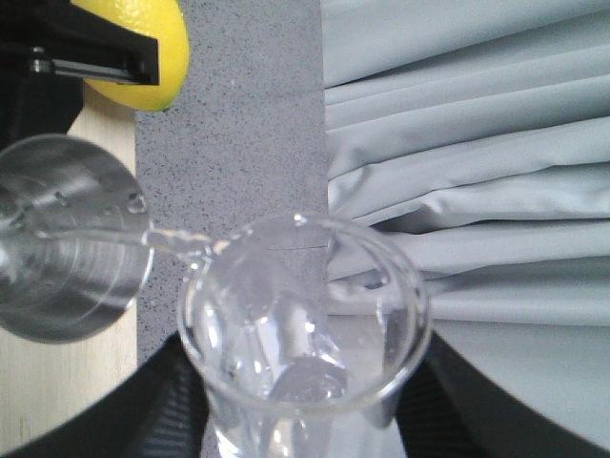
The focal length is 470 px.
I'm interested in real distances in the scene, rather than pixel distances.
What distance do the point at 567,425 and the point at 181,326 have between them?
20.50 inches

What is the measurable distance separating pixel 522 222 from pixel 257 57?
31.7 cm

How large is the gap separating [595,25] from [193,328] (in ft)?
1.79

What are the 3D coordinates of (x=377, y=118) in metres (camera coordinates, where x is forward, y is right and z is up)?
(0.558, 0.083, 0.120)

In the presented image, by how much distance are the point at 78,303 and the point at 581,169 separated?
48.0 centimetres

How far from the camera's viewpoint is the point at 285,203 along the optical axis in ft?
1.63

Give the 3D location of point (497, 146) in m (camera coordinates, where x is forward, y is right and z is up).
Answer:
(0.490, 0.197, 0.076)

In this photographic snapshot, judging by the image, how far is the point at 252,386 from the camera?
126 millimetres

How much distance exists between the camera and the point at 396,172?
549 mm

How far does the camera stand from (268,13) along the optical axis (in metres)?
0.49

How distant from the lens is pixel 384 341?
0.13m

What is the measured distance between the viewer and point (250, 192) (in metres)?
0.44

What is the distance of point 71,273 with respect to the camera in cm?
12.5

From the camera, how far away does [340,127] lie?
1.927 ft

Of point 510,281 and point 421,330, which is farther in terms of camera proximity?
point 510,281

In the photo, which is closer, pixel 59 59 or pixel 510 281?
pixel 59 59

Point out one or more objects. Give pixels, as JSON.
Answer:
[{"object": "clear stream", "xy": [144, 237]}, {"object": "tipped beaker", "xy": [304, 329]}]
